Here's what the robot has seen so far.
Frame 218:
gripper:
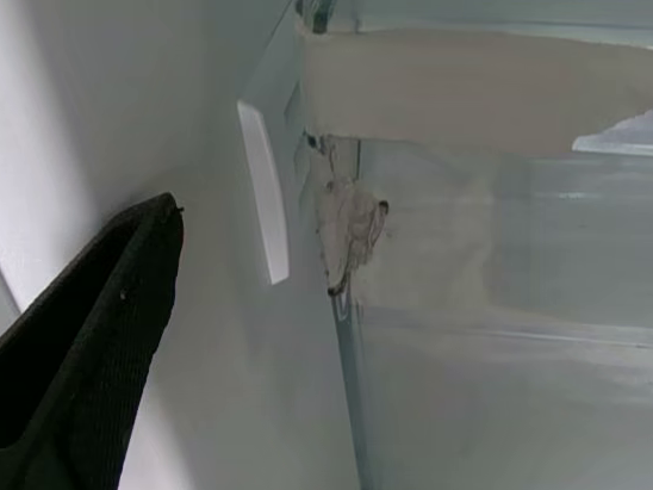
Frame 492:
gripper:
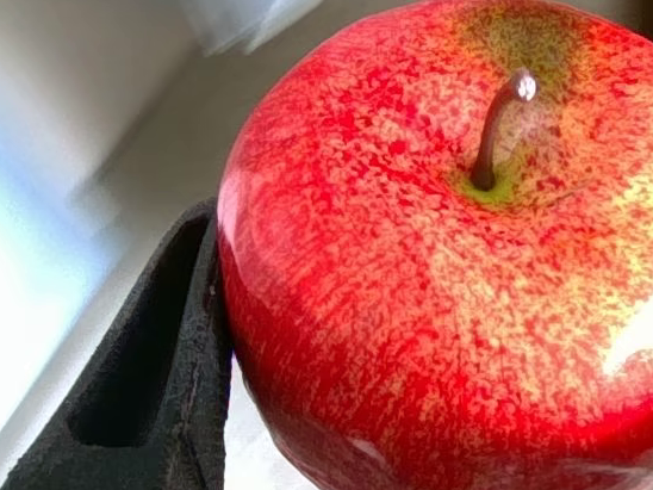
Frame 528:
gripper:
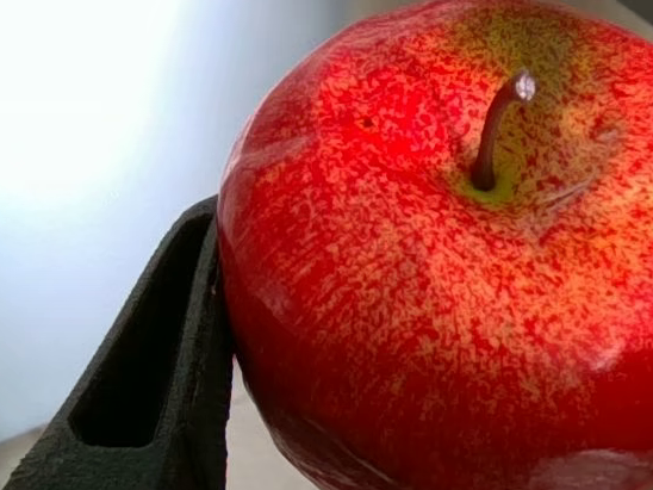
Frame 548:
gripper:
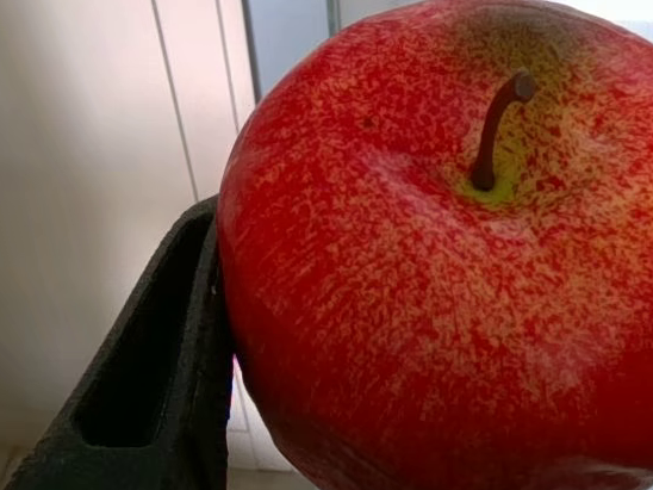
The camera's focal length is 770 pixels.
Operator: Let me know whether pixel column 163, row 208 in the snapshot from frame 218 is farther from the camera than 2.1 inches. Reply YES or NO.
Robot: YES.
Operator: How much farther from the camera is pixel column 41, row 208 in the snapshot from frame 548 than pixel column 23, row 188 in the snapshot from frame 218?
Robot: 26.3 inches.
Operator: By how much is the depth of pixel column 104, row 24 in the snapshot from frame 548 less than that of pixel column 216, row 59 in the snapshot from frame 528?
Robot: 8.5 inches.
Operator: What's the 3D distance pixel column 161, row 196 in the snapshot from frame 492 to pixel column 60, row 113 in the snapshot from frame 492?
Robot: 8.6 inches.
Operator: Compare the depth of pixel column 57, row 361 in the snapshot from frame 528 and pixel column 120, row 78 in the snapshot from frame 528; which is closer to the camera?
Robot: Pixel column 120, row 78 in the snapshot from frame 528.
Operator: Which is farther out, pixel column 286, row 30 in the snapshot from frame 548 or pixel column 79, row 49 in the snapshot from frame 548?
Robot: Pixel column 79, row 49 in the snapshot from frame 548.
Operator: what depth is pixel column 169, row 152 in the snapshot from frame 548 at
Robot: 28.2 inches.
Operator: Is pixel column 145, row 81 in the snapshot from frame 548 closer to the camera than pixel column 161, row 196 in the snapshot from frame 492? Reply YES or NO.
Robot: YES.
